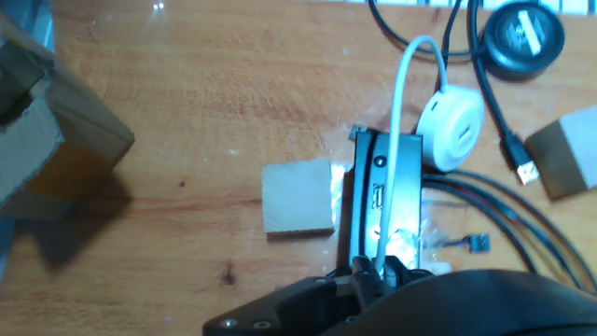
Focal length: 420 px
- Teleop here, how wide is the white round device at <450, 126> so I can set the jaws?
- 4.8 centimetres
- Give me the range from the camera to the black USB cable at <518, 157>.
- 33.0 centimetres
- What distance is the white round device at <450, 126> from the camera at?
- 29.7 centimetres
